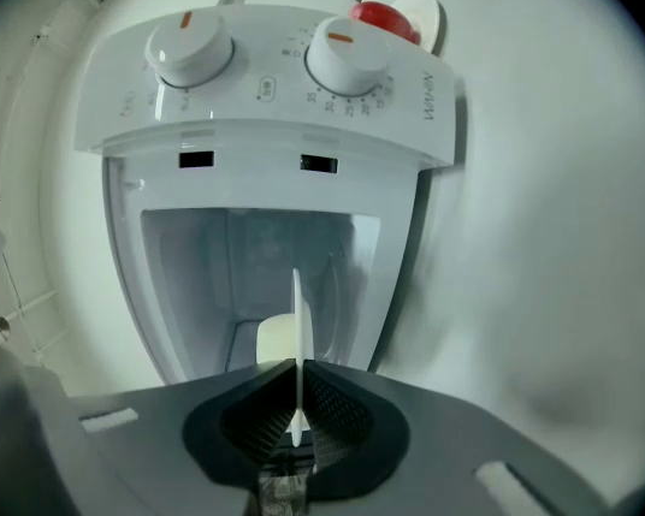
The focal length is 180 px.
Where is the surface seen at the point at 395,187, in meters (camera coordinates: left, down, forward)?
(-0.056, -0.055, 0.132)

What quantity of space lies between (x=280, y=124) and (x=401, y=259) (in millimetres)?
135

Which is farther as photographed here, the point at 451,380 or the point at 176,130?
the point at 451,380

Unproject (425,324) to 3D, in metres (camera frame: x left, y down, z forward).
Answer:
(-0.096, 0.060, 0.151)

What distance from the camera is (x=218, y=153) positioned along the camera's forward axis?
9.3 centimetres

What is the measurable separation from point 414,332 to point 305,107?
0.646 ft

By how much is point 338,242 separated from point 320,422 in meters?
0.18

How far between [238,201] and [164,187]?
0.173ft

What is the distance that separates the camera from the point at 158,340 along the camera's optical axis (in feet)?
0.39

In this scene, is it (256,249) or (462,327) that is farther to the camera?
(256,249)

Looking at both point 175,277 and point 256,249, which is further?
point 256,249

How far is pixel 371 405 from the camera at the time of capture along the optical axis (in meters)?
0.06

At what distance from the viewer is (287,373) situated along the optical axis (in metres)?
0.09

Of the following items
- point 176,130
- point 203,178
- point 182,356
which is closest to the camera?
point 176,130

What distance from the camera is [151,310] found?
109 millimetres

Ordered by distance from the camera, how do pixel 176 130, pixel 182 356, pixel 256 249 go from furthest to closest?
pixel 256 249 > pixel 182 356 > pixel 176 130

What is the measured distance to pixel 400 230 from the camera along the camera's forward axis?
0.478 feet

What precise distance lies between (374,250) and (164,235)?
175 mm

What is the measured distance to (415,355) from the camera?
0.16 meters

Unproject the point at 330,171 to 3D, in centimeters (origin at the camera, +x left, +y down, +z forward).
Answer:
(-0.6, -5.8, 11.7)

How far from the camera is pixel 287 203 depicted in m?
0.12

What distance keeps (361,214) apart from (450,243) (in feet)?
0.25

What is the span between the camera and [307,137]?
0.09 meters
